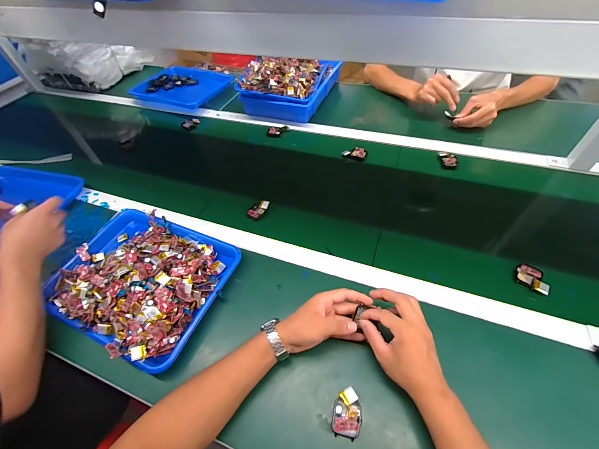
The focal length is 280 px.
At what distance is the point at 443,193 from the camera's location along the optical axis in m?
1.030

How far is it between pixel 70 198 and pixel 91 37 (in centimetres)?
46.3

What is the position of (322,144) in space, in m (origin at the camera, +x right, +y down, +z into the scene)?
(0.079, -0.274, 0.953)

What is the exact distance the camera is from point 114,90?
1114 millimetres

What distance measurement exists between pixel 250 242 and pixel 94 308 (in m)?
0.356

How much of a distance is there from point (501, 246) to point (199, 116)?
41.23 inches

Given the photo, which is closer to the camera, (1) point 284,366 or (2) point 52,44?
(1) point 284,366

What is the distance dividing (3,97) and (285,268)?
186.9 centimetres

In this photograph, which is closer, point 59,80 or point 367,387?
point 367,387

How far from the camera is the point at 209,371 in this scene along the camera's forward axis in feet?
1.294

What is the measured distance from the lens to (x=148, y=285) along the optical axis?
0.491 meters

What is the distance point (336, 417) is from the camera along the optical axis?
38.5cm

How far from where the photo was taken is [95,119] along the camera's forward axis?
1.246m

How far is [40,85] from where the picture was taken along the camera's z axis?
3.692 ft

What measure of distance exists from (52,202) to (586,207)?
1.150 meters

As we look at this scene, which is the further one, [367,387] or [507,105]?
[507,105]

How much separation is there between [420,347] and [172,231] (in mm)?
504

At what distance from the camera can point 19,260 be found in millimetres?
475

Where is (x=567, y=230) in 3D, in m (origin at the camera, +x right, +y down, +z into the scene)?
(0.656, 0.014, 0.686)

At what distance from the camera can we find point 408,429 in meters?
0.375

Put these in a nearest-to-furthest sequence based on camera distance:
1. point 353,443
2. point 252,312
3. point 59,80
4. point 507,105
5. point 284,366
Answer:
1. point 353,443
2. point 284,366
3. point 252,312
4. point 507,105
5. point 59,80

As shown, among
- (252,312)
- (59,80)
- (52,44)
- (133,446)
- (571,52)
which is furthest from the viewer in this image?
(59,80)

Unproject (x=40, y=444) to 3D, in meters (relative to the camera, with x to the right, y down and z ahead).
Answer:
(-0.501, 0.427, 0.542)
